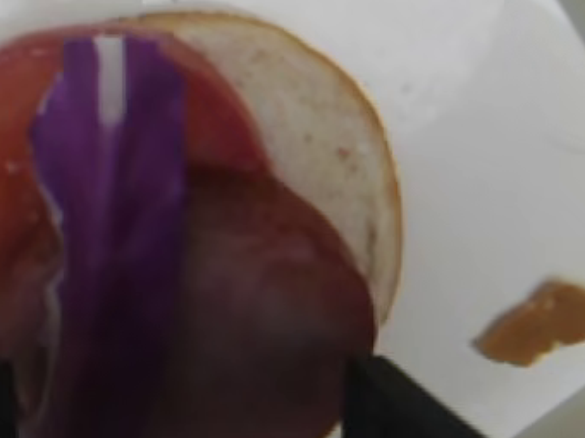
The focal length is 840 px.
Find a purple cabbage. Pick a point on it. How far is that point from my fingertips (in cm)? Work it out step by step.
Where the fingertips would meet: at (182, 419), depth ≈ 12.1 cm
Purple cabbage: at (110, 122), depth ≈ 11.2 cm
Forward = object depth − fingertip depth = 11.2 − 12.1 = -0.9 cm
Right of the fingertips ≈ -1.0 cm
Down from the fingertips ≈ -4.2 cm
Straight-line distance = √(forward² + right² + down²) = √((-0.9)² + (-1.0)² + (-4.2)²) = 4.4 cm
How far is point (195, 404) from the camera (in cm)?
13.4
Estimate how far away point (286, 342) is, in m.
0.131
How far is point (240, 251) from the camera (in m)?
0.125
